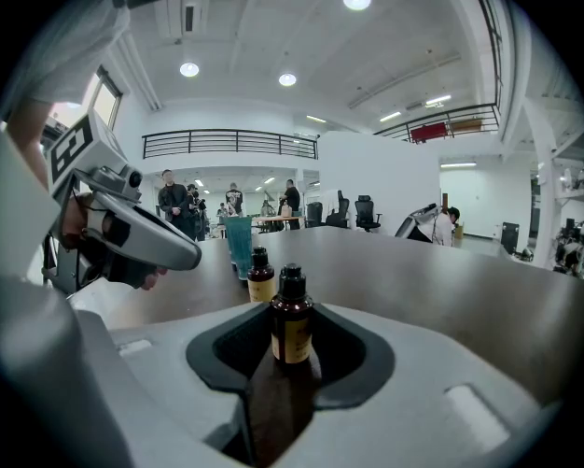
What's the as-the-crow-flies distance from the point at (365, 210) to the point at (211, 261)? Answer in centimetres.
373.9 centimetres

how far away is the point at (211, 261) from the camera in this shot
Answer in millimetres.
332 millimetres

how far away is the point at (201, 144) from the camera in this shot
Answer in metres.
3.503 metres

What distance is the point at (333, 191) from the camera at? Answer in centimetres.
217.0 centimetres

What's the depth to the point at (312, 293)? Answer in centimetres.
19.1 centimetres

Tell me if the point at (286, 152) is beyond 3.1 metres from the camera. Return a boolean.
true

